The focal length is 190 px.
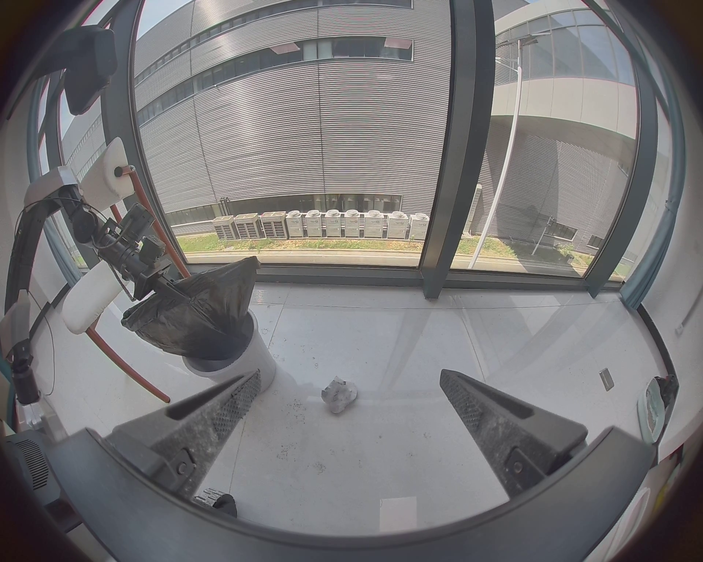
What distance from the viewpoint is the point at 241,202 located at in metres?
0.752

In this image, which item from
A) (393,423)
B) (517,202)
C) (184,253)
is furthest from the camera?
(184,253)

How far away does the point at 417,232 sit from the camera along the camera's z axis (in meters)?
0.820

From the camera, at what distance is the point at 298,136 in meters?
0.582

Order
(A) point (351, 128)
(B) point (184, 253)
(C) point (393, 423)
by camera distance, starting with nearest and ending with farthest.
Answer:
(C) point (393, 423) < (A) point (351, 128) < (B) point (184, 253)

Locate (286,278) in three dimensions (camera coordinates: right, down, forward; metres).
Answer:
(-0.321, -0.015, 0.918)

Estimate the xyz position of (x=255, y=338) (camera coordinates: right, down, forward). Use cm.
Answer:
(-24.3, 14.5, 44.4)

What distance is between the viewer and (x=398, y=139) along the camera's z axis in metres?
0.578

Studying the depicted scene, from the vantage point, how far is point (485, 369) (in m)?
0.577

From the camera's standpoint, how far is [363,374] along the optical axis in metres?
0.598

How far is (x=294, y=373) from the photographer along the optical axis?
0.597 meters

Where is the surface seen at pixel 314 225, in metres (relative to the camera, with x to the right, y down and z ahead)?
(-0.163, -0.254, 0.825)

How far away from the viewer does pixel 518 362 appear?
575 millimetres

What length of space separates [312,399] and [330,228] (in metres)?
0.679

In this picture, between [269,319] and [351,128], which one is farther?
[269,319]

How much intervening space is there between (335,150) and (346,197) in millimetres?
186

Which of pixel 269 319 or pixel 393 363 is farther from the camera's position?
pixel 269 319

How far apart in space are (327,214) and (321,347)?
1.793 ft

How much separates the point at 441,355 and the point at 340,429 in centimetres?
43.4

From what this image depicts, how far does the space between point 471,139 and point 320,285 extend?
838 mm

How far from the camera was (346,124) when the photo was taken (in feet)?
1.820

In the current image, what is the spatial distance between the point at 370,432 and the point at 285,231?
859 millimetres

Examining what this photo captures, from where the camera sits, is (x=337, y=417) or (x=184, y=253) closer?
(x=337, y=417)
